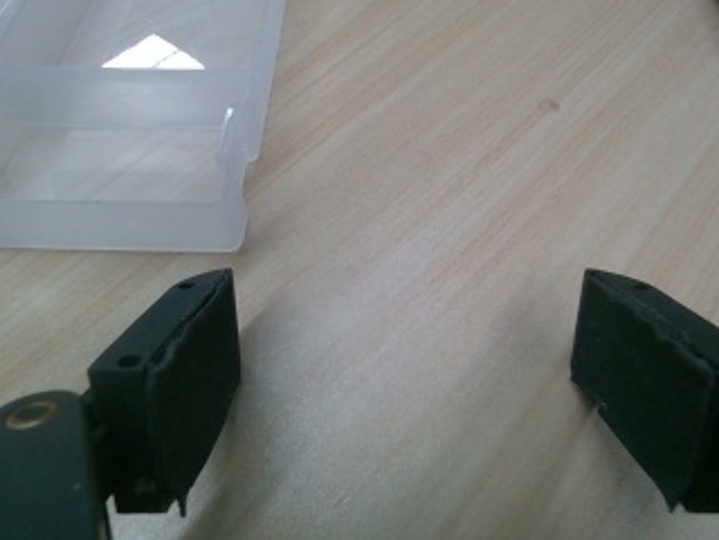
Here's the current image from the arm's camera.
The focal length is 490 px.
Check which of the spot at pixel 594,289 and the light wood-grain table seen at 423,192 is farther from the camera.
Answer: The light wood-grain table seen at 423,192.
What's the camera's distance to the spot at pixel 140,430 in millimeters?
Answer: 62 mm.
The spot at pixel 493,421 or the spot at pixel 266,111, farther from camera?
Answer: The spot at pixel 266,111.
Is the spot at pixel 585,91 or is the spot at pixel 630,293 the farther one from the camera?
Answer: The spot at pixel 585,91.
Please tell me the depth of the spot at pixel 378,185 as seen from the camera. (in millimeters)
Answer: 129 mm.
